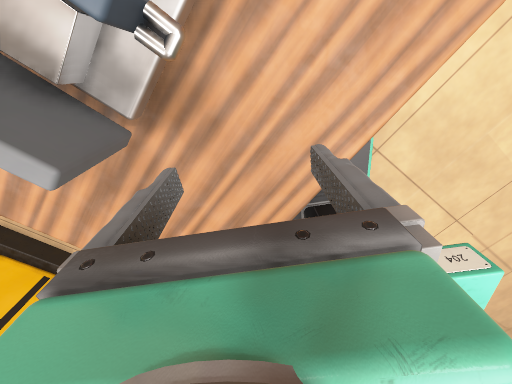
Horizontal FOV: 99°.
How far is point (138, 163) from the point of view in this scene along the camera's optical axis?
1.376 feet

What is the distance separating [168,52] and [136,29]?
3.1 cm

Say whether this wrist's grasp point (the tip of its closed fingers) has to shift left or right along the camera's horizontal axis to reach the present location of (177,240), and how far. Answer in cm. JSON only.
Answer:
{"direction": "left", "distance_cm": 1.8}

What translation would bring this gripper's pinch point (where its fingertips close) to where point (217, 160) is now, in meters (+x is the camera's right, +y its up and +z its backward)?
(-0.064, 0.042, -0.236)

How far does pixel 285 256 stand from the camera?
0.062 meters

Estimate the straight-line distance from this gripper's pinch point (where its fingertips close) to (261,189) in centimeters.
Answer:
27.0

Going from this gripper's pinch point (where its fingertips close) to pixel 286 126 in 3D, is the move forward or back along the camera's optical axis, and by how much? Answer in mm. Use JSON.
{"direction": "forward", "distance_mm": 209}

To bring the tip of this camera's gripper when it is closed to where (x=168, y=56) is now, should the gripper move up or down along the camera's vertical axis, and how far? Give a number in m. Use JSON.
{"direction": "up", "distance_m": 0.113}

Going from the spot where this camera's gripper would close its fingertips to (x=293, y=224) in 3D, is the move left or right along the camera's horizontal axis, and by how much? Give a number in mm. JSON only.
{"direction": "right", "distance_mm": 22}

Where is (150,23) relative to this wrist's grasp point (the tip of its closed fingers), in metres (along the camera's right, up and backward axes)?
(-0.089, 0.139, -0.021)

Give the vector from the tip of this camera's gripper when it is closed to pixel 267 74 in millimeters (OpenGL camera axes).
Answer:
(28, 170, -169)

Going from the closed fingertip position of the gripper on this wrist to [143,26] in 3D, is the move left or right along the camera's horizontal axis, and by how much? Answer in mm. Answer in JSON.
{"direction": "left", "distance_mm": 95}

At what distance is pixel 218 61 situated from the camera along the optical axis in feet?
1.125

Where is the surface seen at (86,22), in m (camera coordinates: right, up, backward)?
(-0.199, 0.199, -0.259)

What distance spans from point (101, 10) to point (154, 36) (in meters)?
0.056

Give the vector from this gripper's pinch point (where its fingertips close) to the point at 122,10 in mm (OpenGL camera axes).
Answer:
(-94, 123, 13)

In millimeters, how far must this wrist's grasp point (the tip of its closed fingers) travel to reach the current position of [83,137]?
225

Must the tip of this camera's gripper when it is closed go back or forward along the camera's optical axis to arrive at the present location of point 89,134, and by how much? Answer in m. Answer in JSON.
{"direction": "forward", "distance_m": 0.097}

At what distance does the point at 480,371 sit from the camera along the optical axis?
0.036 m
